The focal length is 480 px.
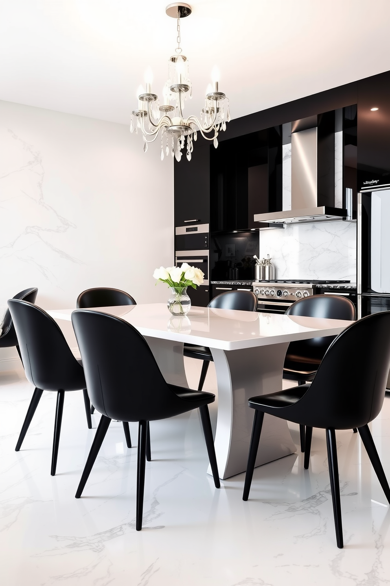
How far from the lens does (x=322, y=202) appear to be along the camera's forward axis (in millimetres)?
4711

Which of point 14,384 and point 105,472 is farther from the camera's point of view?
point 14,384

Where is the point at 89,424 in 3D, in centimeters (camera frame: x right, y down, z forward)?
(-64, 80, 290)

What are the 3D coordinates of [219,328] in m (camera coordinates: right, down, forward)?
(0.11, 0.16, 2.13)

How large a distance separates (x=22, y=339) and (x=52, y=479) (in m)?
0.67

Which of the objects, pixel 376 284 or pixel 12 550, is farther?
pixel 376 284

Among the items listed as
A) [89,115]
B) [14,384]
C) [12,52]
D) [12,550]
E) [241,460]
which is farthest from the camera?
[89,115]

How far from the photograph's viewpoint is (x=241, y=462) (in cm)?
224

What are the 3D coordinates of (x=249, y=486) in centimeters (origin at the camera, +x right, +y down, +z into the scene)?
(23, 80, 197)

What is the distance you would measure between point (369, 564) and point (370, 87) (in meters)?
3.52

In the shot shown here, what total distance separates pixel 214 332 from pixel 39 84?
3.20 metres

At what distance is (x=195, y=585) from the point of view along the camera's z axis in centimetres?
144

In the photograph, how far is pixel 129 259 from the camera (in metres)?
5.41

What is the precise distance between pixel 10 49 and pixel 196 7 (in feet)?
4.79

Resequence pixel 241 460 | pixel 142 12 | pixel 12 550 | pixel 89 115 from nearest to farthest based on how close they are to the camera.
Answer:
pixel 12 550 → pixel 241 460 → pixel 142 12 → pixel 89 115

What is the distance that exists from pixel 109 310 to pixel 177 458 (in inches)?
40.3

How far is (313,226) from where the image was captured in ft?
16.4

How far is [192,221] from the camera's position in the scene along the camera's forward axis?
5.57 meters

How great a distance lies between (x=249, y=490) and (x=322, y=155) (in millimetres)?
3615

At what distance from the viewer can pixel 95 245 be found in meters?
5.13

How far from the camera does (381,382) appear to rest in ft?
5.85

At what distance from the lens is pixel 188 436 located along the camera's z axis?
2799 mm

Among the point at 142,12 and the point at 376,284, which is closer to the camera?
the point at 142,12
